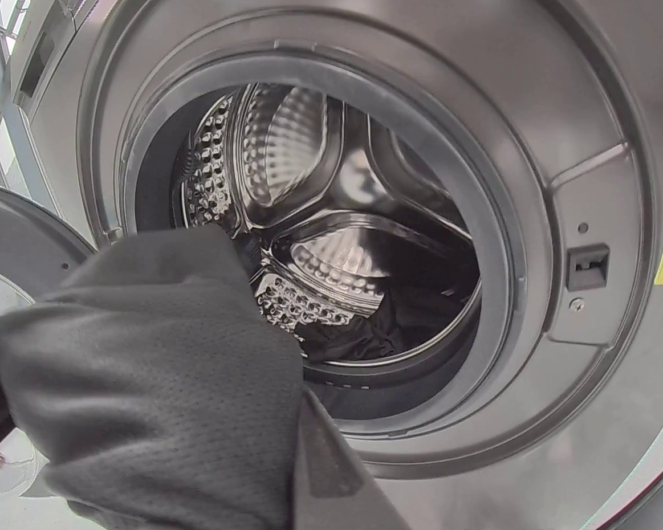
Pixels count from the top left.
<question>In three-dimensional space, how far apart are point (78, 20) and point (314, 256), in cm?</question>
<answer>48.6 cm</answer>
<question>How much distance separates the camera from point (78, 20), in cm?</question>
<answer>12.7 cm</answer>
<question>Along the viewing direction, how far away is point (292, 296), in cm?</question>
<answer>55.3 cm</answer>
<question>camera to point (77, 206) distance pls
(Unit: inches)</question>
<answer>10.3 in</answer>
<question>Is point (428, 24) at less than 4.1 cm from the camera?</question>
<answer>no</answer>
